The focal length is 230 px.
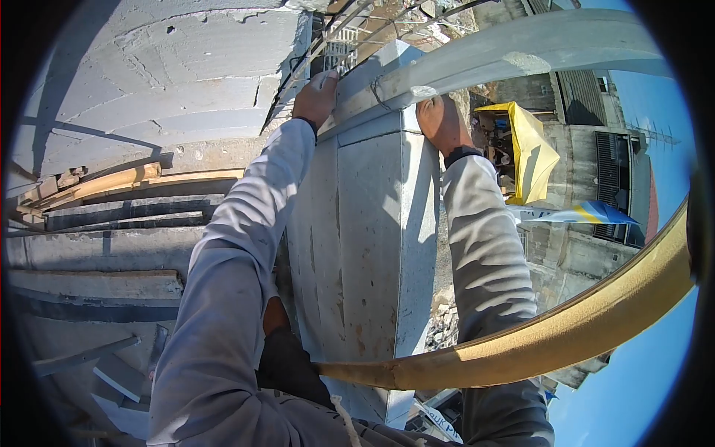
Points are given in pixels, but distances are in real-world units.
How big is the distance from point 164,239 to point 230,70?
60.1 centimetres

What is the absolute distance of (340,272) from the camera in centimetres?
50.3

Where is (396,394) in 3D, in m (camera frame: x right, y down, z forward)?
(0.080, 0.343, 0.380)

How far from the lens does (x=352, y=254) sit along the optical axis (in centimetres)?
43.6

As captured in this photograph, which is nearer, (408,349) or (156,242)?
(408,349)

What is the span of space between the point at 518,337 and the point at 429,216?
221mm

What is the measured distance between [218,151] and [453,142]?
946 mm

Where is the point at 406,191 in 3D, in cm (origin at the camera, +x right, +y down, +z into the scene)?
(6.4, -4.9, 28.9)

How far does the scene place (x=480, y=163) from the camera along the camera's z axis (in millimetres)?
235

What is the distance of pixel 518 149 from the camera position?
18.405 feet

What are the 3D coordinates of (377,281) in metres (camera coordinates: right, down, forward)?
(0.032, 0.086, 0.369)

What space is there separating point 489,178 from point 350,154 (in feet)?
0.799

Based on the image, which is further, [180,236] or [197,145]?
[197,145]

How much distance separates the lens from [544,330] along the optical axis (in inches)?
3.98

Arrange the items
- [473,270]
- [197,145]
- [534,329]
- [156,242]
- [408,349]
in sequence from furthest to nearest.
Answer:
[197,145] > [156,242] > [408,349] > [473,270] > [534,329]

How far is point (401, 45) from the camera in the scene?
246 millimetres

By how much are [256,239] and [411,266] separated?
21.0 cm

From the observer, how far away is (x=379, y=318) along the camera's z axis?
37.5 centimetres

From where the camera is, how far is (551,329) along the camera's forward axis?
0.097 metres

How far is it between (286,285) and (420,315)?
86.2 centimetres

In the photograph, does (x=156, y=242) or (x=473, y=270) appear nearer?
(x=473, y=270)

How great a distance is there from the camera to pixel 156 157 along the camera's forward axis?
674 mm

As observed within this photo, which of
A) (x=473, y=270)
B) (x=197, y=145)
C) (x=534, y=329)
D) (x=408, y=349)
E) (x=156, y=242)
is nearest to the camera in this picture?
(x=534, y=329)
